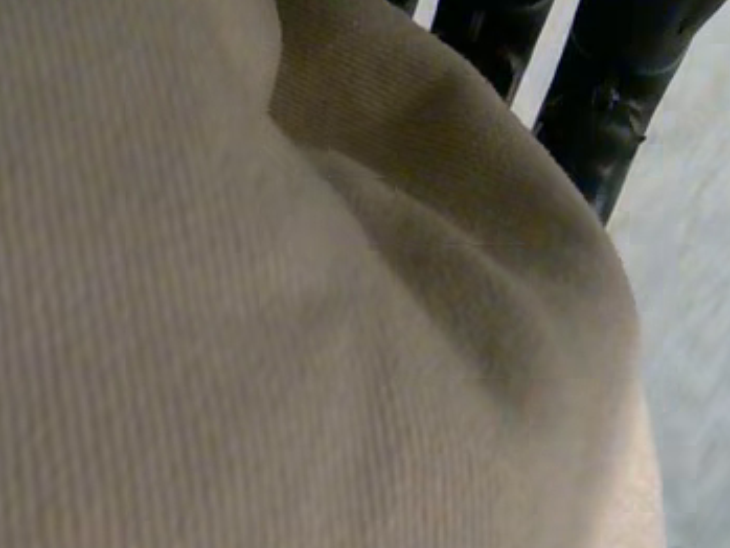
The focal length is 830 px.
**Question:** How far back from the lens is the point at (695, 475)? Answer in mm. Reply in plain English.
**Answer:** Somewhere near 449 mm.

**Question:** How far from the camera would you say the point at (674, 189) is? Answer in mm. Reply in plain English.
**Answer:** Estimated at 505 mm.

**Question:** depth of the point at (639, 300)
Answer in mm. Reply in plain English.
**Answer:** Roughly 485 mm from the viewpoint.

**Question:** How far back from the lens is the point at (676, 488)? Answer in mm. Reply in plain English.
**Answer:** 448 mm.

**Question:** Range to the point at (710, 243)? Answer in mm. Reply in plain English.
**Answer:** Around 492 mm.

